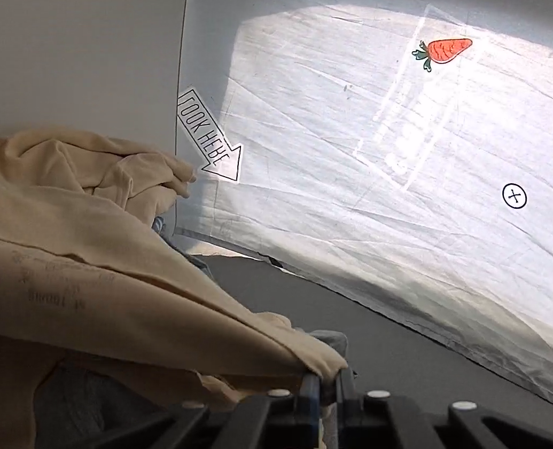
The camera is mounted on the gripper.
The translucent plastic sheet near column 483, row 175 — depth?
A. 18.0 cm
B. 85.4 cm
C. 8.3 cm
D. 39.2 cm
D
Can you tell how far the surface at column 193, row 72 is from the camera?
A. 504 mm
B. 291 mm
A
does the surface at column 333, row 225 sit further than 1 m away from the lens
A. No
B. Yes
A
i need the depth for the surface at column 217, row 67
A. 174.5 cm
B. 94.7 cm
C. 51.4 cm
C
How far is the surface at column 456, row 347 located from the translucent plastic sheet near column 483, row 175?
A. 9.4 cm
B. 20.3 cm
B
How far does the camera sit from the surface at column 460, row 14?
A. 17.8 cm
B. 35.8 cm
B
